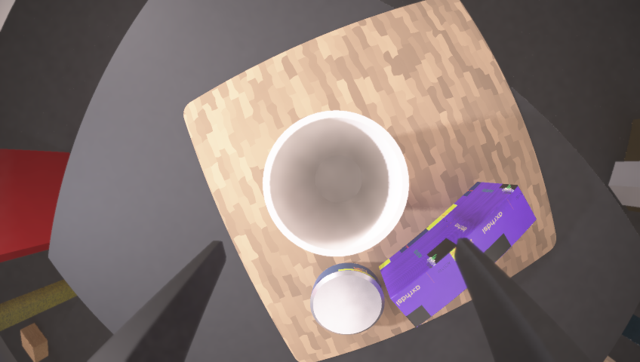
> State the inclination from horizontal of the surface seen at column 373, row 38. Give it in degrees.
0
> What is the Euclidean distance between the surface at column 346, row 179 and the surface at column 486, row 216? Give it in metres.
0.158
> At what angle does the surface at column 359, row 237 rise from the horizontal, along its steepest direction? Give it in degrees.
88
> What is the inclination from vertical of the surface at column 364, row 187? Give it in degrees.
13
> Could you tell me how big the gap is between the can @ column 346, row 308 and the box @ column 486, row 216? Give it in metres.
0.009
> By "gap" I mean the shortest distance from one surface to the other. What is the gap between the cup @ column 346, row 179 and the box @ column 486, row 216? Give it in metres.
0.066
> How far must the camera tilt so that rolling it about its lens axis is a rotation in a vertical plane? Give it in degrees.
85
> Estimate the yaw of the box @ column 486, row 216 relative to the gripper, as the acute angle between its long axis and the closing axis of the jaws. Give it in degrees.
39
